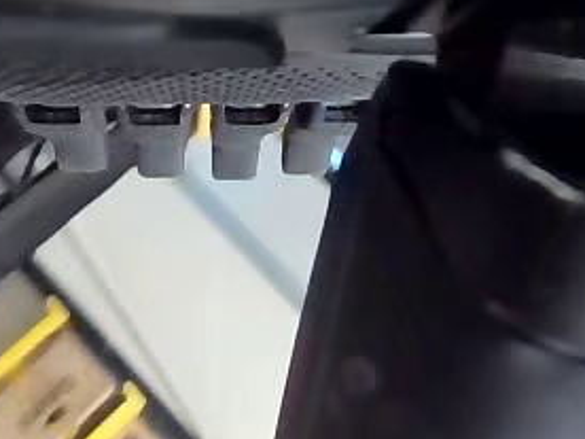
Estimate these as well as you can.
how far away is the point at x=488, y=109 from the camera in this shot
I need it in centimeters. 5.3
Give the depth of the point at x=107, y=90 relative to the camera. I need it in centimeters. 7.8
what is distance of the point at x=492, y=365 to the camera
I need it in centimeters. 5.1
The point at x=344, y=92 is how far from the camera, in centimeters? 8.7
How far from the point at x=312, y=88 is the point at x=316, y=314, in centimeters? 3.2
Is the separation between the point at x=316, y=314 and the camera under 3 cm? No.
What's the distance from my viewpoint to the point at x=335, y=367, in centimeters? 6.2
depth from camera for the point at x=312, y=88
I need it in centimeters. 8.3
